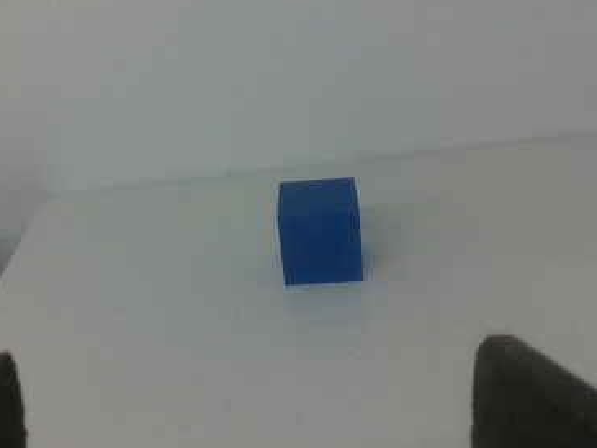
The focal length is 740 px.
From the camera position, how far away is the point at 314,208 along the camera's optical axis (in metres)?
0.456

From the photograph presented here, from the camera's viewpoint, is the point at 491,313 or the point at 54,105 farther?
the point at 54,105

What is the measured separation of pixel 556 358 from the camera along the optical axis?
393 millimetres

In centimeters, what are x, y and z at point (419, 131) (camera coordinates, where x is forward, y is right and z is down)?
(64.5, 10.3, -7.9)

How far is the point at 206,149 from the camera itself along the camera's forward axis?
647mm

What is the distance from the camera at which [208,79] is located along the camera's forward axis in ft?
2.027

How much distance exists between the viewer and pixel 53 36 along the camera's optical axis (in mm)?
596

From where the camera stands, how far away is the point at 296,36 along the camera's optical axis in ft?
1.981

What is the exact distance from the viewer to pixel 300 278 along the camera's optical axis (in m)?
0.480

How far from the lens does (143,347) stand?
0.440 meters

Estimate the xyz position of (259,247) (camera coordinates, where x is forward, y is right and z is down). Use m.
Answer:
(0.535, -0.028, 0.017)

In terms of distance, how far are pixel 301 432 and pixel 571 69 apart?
41.0cm

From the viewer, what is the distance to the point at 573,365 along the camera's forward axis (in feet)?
1.270

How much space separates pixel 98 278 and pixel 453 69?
0.333 meters

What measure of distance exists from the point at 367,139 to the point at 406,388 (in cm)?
30.6

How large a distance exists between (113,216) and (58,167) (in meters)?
0.083

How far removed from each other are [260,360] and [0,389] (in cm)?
32.0

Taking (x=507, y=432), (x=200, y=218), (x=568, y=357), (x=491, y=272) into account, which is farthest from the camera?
(x=200, y=218)

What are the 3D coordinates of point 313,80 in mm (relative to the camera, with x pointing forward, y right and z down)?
(621, 12, -120)

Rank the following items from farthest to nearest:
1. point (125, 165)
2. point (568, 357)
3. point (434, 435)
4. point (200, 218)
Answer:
point (125, 165), point (200, 218), point (568, 357), point (434, 435)

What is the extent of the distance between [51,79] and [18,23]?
0.168 feet

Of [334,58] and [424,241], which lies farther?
[334,58]

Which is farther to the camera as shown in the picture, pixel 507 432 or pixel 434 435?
pixel 434 435
